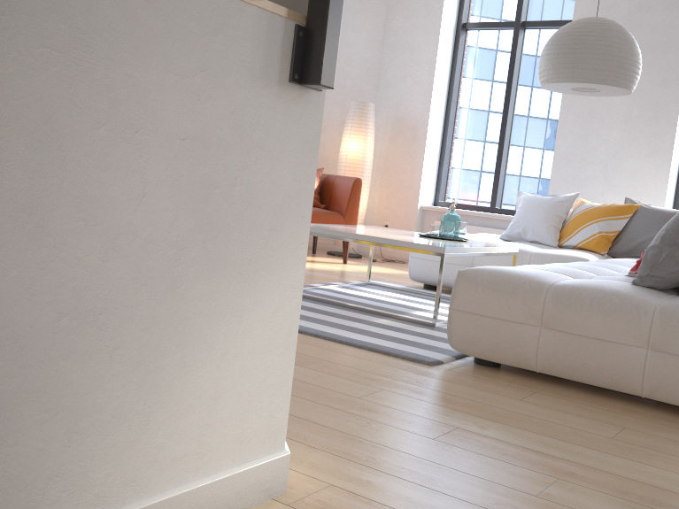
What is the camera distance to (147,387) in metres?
1.40

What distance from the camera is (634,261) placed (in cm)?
523

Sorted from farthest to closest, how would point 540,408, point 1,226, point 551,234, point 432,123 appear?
1. point 432,123
2. point 551,234
3. point 540,408
4. point 1,226

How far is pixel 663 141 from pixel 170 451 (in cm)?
622

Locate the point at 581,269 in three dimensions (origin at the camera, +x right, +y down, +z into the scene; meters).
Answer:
(1.23, 0.08, 4.08)

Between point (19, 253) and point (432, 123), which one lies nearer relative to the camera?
point (19, 253)

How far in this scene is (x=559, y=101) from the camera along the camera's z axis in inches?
302

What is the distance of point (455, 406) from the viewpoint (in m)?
2.74

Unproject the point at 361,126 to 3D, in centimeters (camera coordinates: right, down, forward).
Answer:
(22, -126, 773)

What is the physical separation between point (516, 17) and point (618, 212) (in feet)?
9.21

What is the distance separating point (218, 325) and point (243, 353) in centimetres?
11

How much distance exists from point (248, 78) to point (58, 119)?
0.44 m

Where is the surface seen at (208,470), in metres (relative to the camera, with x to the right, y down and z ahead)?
(-0.26, 0.44, 1.58)

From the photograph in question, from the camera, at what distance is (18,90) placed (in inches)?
43.2

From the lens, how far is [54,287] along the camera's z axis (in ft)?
3.93

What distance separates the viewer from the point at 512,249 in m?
5.03

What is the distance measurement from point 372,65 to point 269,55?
686 cm

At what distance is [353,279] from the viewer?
6082mm

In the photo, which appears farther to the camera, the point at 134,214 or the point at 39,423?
the point at 134,214

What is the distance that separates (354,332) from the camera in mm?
3815

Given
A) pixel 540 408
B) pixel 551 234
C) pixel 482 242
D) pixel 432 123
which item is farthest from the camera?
pixel 432 123

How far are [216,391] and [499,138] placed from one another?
6.73 meters
